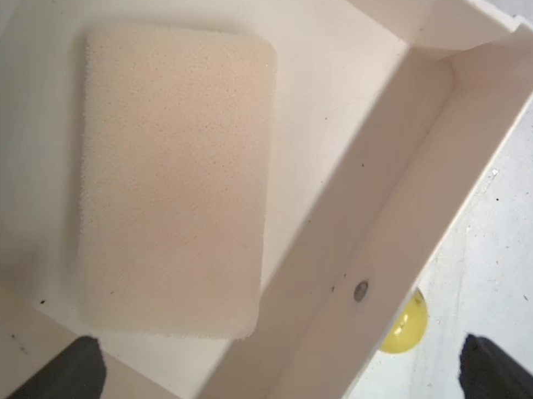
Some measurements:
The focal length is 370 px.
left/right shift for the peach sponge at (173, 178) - Left 4.3 centimetres.
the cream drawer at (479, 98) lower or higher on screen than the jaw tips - Higher.
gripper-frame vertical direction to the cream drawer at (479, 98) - Up.
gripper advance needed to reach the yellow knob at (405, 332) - 3.4 centimetres.
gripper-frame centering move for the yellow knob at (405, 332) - Right 4.6 centimetres and down 3.4 centimetres.
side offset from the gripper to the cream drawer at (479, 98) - Right 7.3 centimetres.
